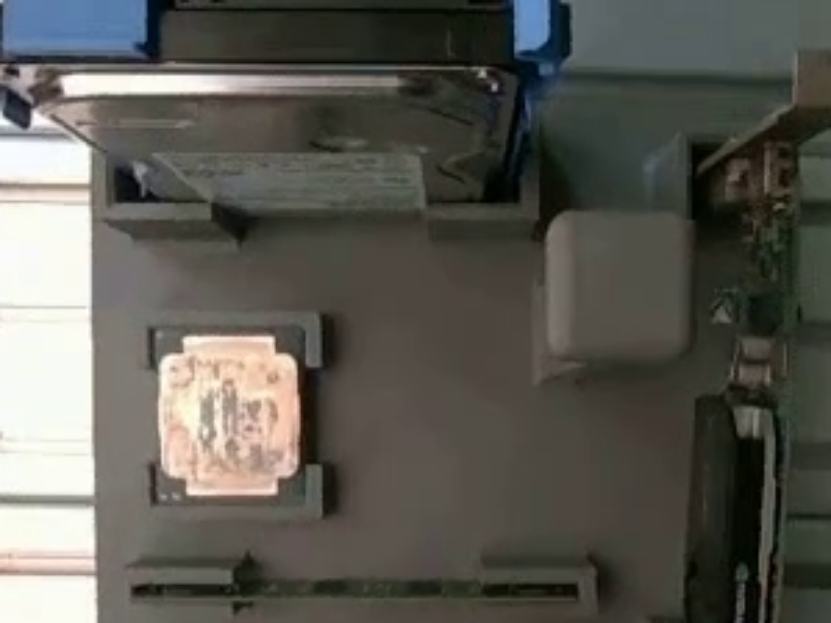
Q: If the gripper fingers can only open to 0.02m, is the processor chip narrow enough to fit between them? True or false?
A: False
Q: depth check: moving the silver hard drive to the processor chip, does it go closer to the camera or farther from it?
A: Farther
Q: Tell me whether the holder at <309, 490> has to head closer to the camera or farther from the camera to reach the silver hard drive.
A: Closer
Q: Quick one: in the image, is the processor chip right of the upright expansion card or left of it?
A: Left
